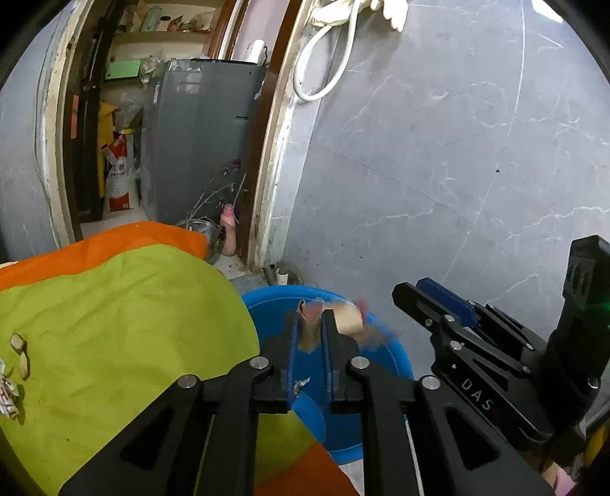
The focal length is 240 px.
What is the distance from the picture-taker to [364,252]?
2.296 ft

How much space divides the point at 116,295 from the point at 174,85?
0.912 m

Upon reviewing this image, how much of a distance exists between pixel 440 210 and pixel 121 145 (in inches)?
62.18

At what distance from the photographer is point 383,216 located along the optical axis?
2.041 feet

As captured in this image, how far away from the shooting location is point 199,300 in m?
0.173

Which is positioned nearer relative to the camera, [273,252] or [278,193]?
[278,193]

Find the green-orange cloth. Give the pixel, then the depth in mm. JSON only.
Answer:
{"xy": [126, 324], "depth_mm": 124}

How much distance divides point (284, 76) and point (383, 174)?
0.451m

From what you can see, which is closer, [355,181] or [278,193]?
[355,181]

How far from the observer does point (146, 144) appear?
845 mm

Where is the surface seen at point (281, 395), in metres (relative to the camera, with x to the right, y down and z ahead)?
(-0.008, 0.044, 0.065)

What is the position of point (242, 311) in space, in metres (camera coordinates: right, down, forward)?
(-0.065, 0.055, 0.226)

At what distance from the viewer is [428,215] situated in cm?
52.2

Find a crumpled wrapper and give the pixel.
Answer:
(8, 393)

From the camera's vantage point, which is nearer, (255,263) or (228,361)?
(228,361)

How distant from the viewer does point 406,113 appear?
0.484m

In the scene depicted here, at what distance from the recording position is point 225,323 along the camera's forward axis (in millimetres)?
177

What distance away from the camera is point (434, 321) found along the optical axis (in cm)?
11.9

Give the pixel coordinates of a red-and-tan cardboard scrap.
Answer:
(345,319)

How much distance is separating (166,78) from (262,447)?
104.6 cm
